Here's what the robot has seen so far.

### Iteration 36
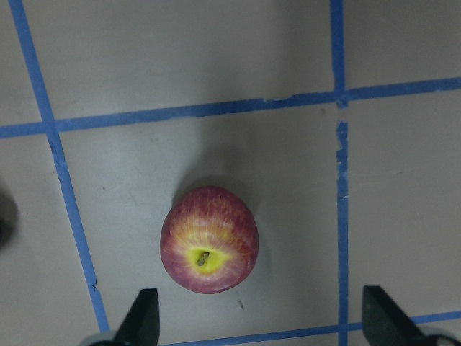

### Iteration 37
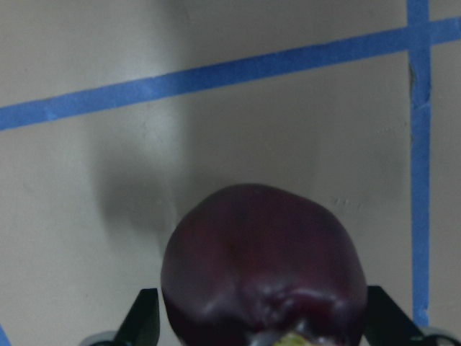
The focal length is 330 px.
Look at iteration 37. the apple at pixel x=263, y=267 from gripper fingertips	1.9 inches
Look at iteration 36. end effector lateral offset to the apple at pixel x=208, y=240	left 1.2 inches
